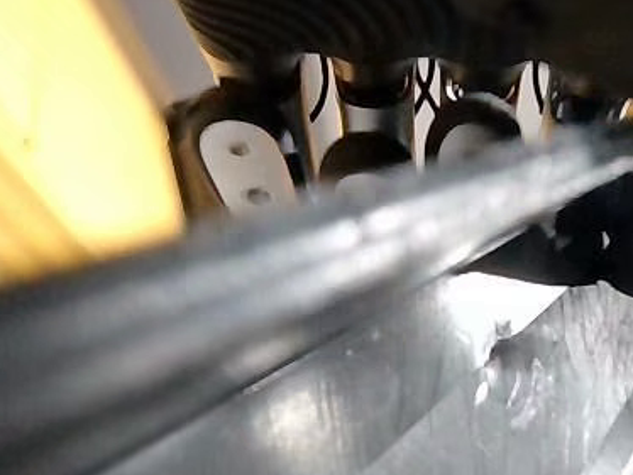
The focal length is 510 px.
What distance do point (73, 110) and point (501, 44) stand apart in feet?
0.229

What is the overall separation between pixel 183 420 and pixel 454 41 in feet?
0.176

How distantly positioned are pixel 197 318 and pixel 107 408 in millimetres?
13

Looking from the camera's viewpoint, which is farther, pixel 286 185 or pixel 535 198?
pixel 286 185

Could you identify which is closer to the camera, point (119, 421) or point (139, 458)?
point (119, 421)

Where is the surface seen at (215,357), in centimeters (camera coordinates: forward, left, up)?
(6.2, 1.2, -1.4)

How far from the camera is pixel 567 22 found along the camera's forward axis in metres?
0.041

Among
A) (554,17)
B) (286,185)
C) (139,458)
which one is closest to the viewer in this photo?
(554,17)

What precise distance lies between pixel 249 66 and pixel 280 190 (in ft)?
0.072

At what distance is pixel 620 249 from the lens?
0.263 ft

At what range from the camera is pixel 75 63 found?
10.1 cm

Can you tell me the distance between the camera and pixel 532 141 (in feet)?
0.236

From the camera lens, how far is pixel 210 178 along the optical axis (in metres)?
0.101

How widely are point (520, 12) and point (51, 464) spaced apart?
0.204 ft

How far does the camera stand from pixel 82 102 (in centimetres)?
9.8

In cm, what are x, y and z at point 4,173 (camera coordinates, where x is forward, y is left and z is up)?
(9.8, 5.0, 1.0)

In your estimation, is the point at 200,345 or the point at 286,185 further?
the point at 286,185

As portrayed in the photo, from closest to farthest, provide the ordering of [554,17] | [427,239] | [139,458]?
[554,17], [427,239], [139,458]

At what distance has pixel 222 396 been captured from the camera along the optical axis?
6.6cm

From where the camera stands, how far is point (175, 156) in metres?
0.107

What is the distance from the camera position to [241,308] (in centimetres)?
6.3

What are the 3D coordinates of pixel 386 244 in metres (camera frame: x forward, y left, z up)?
(0.070, -0.010, -0.001)
